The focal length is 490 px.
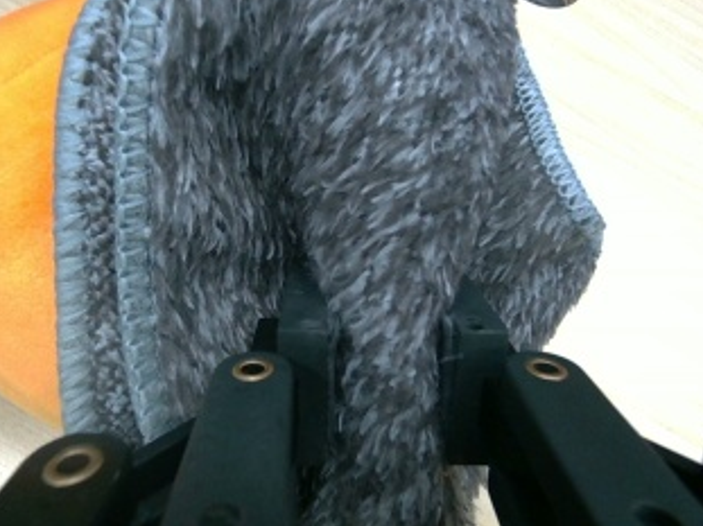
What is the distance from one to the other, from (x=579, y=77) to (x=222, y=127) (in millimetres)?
248

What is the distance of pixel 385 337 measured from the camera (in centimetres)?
7.5

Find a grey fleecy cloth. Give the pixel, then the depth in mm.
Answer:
(335, 159), 73 mm

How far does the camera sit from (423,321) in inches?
2.99

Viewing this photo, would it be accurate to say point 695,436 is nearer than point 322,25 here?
No

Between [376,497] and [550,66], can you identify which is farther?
[550,66]

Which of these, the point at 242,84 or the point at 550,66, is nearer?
the point at 242,84

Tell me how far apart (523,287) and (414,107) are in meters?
0.047

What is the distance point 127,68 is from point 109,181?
0.016 metres

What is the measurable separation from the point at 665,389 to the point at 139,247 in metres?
0.222

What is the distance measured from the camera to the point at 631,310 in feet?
0.726

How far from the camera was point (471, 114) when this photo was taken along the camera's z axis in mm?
73

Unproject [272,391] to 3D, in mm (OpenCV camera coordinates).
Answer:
(-10, 17, 64)

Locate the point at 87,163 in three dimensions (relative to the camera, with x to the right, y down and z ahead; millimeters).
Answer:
(-38, -14, 69)

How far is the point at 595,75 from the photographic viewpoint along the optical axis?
0.879 ft

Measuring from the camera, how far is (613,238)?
23.3 centimetres

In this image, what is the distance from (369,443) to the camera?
0.252 ft

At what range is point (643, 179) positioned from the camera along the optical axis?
0.814 feet
